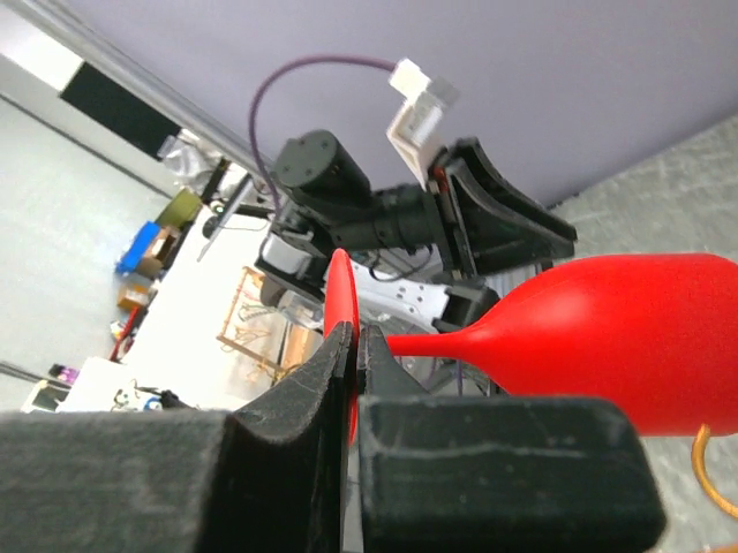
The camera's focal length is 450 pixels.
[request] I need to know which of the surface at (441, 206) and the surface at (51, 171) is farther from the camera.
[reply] surface at (51, 171)
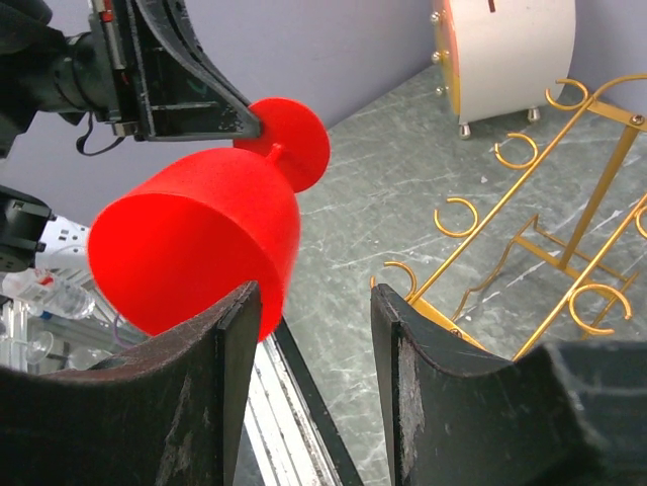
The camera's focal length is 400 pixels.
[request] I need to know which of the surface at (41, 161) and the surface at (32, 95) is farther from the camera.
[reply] surface at (41, 161)
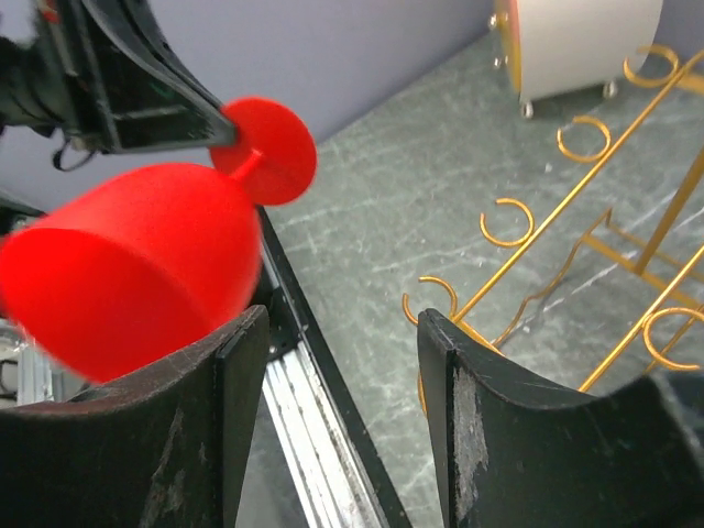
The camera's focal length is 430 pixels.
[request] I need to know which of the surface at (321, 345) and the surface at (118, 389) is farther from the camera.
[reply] surface at (321, 345)
